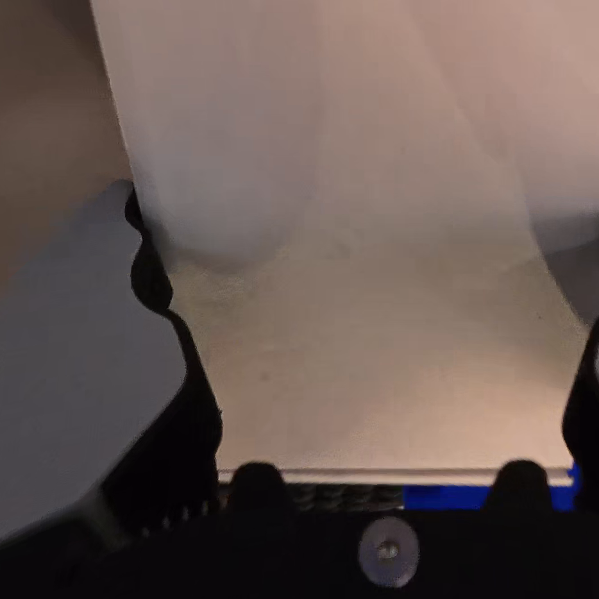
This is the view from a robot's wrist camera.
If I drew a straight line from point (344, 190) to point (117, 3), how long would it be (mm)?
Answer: 50 millimeters
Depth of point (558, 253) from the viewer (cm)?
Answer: 10.1 centimeters
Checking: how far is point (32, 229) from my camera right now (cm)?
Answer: 22.9 centimeters
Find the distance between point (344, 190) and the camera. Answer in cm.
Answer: 10.0 centimeters
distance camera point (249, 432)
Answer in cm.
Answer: 14.9 centimeters
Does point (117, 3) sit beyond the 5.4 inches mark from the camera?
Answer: No
